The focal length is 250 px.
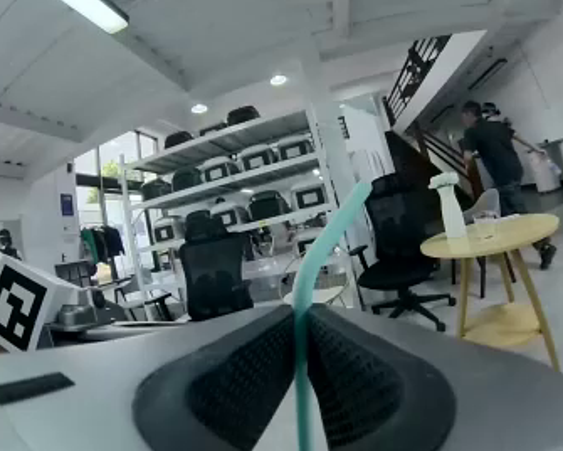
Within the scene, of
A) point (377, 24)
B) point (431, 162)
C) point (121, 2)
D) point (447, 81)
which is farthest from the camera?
point (431, 162)

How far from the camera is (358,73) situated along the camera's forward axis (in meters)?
7.44

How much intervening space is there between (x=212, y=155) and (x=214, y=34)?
1287 mm

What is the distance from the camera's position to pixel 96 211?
18.970ft

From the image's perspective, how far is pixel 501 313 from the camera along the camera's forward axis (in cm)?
100.3

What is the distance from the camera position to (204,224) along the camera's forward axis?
1.98 meters

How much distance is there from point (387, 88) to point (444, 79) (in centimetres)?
449.0

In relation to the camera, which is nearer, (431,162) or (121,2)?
(121,2)

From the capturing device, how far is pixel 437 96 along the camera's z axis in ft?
14.04

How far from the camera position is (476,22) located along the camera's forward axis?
1.92 meters

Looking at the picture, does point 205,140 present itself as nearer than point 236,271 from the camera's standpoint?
No

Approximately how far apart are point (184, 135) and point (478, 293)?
3125 millimetres

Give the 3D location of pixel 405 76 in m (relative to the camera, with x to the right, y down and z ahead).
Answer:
(3.396, -3.982, 5.644)

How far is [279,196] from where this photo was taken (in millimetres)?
2261

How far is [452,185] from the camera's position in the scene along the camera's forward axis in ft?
3.33

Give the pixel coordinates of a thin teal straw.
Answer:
(303, 411)

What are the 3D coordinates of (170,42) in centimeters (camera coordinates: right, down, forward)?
(-116.1, -177.1, 203.8)

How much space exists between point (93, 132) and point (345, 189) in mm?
3611
